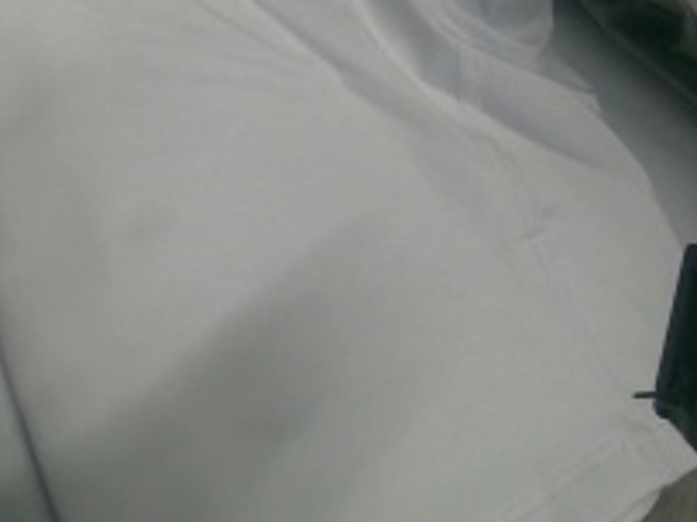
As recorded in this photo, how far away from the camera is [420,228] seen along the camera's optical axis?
19.6cm

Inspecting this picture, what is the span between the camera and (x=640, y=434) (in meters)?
0.205

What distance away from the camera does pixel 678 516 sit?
0.973 ft

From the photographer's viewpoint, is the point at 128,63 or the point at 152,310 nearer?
the point at 152,310

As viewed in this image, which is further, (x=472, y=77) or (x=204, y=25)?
(x=472, y=77)

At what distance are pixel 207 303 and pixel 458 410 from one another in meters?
0.064

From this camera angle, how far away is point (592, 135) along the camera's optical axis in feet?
0.796

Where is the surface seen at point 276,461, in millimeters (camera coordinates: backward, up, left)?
(-149, -39, 15)

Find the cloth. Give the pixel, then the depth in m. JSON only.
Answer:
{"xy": [310, 235], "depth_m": 0.177}

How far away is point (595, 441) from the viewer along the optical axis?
19.7 cm

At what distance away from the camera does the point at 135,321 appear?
5.70 inches

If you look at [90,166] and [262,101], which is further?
[262,101]

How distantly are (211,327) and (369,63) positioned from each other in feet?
0.323

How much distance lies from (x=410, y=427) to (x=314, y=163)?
0.067 metres

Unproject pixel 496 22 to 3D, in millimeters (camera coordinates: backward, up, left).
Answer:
(-247, 77, -47)

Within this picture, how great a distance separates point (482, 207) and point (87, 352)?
0.384ft

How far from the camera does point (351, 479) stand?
6.14 inches

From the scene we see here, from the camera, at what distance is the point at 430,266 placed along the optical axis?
0.192 meters
